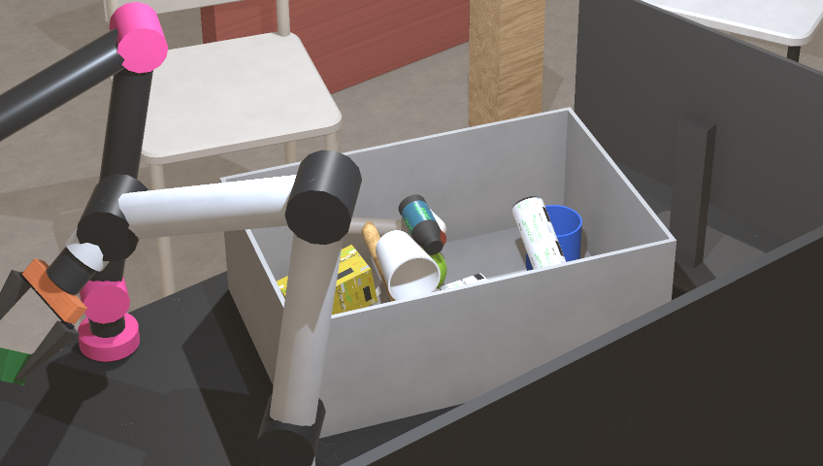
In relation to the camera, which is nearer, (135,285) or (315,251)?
(315,251)

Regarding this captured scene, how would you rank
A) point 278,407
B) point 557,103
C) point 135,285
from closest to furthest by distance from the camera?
point 278,407 < point 135,285 < point 557,103

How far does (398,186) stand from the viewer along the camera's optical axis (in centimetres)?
317.1

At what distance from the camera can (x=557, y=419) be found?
261.7 cm

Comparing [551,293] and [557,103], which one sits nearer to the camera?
[551,293]

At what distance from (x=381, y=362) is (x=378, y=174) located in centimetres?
41.7

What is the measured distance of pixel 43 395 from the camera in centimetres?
296.5

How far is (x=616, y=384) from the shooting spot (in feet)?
8.736

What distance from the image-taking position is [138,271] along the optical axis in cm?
445.1

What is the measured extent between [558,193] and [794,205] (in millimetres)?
444

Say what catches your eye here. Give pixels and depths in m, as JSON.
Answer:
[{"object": "cup", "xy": [406, 266], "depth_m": 3.014}, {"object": "can", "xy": [537, 232], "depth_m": 3.075}]

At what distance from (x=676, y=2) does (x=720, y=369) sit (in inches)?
73.52

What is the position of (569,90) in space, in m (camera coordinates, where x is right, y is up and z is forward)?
(0.413, 0.372, 5.072)

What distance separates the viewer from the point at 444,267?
121.38 inches

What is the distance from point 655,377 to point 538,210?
47.1 centimetres

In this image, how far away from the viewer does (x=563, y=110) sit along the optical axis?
320.2cm

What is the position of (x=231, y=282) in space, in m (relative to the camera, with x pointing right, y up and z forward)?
(-0.292, -0.081, 3.141)

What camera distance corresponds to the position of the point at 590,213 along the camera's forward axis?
3200mm
